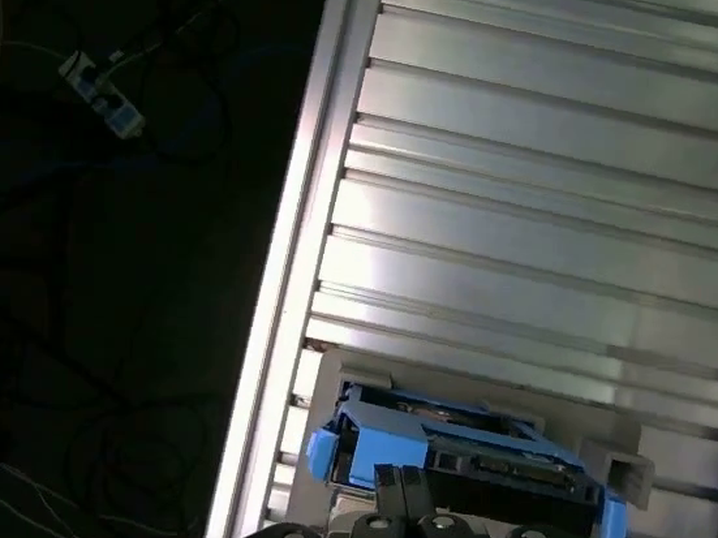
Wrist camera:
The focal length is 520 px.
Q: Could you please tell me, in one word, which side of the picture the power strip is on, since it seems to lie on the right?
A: Left
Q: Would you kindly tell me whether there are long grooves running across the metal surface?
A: Yes, there are.
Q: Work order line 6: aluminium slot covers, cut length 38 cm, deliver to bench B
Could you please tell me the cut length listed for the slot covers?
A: 38 cm
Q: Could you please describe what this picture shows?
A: A blue and black device sits in a grey holder on a slatted, silvery metal surface, with a dark floor to the left where a power strip and cables can be seen.
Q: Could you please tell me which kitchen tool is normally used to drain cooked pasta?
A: A colander
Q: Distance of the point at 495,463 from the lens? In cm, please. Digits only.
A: 19.2
